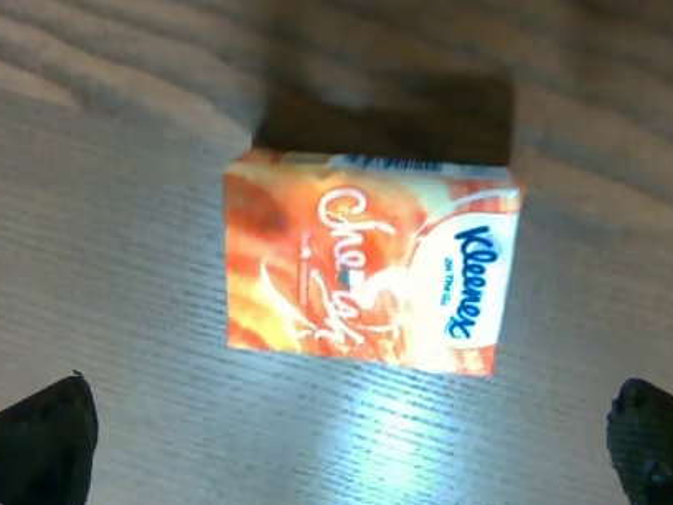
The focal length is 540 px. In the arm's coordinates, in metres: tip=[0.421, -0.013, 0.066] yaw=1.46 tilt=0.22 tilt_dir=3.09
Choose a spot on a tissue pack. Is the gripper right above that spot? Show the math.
Tissue pack: pixel (373, 271)
Going straight down, the gripper lands at: (352, 305)
Offset right in the image ~ 0.005 m
Offset up in the image ~ 0.010 m
Image right, in the arm's axes = (cos(yaw), sin(yaw)) = (cos(1.46), sin(1.46)) = (0.111, 0.994)
Image up, in the arm's axes = (-sin(yaw), cos(yaw)) = (-0.994, 0.111)
Move = offset right * image right + offset up * image up = 0.005 * (0.111, 0.994) + 0.010 * (-0.994, 0.111) = (-0.009, 0.006) m
Target = tip + move = (0.421, -0.013) + (-0.009, 0.006) = (0.412, -0.007) m
Length of the move = sqrt((-0.009)**2 + 0.006**2) = 0.011 m
Lined up (within 0.02 m)? 0.011 < 0.02, so yes
